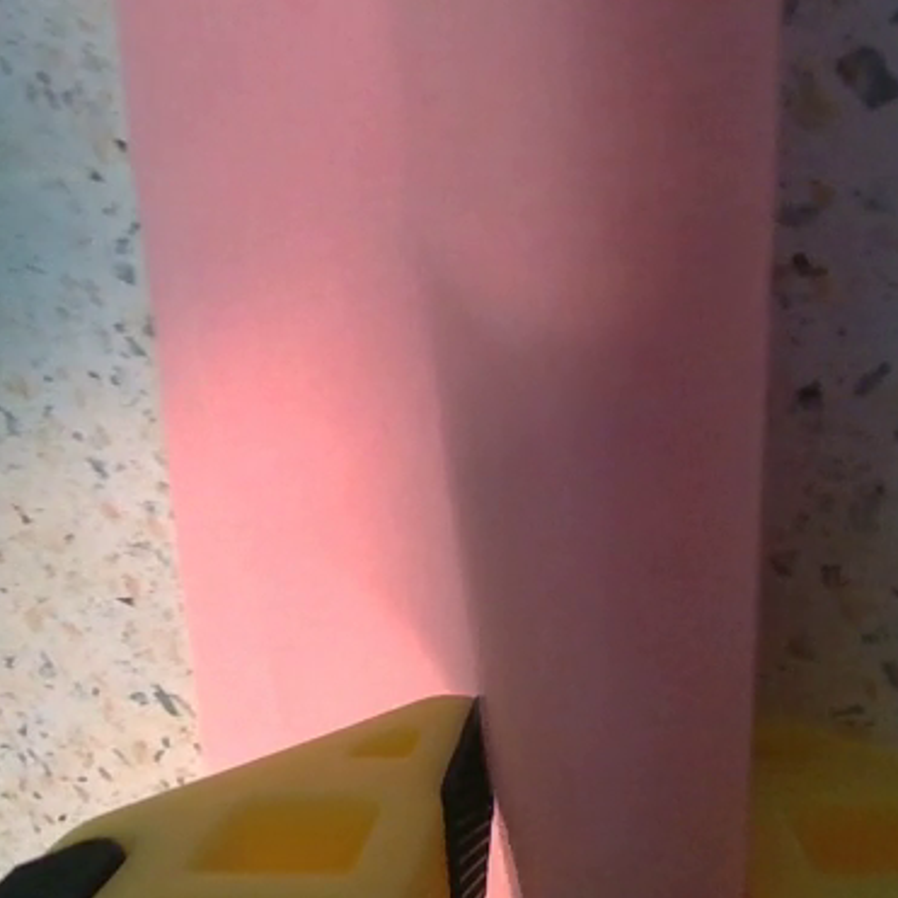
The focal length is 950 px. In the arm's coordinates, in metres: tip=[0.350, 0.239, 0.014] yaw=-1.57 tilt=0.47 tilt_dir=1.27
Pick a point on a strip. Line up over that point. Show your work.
Strip: at (487, 284)
Where the gripper would land: (574, 741)
Gap right in the picture ≈ -0.007 m
Gap up in the picture ≈ 0.046 m
Picture right, in the arm's axes = (cos(yaw), sin(yaw)) = (cos(-1.57), sin(-1.57)) = (0.001, -1.000)
Picture up, in the arm's axes = (-sin(yaw), cos(yaw)) = (1.000, 0.001)
Move = gap right * picture right + gap up * picture up = -0.007 * (0.001, -1.000) + 0.046 * (1.000, 0.001) = (0.046, 0.007) m
New position = tip + move = (0.350, 0.239) + (0.046, 0.007) = (0.396, 0.246) m
Distance to move = sqrt(0.046^2 + 0.007^2) = 0.047 m
Lined up already (within 0.02 m)? 0.047 >= 0.02, so no
